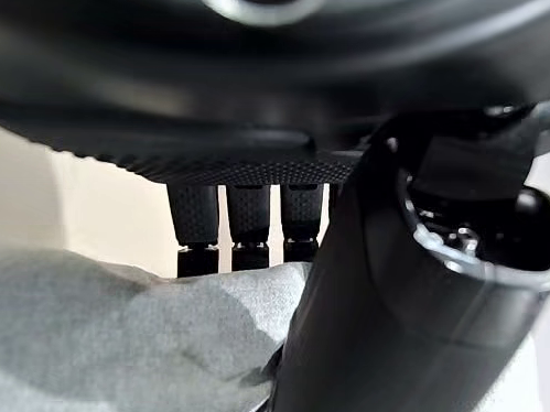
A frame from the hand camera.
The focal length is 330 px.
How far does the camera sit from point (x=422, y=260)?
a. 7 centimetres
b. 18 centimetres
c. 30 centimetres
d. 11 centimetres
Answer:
a
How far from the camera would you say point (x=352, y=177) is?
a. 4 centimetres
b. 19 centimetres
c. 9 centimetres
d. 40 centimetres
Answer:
c
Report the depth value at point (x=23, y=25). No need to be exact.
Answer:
5 centimetres
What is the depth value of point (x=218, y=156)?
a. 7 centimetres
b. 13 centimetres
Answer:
a
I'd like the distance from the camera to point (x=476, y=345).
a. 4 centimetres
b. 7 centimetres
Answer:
b
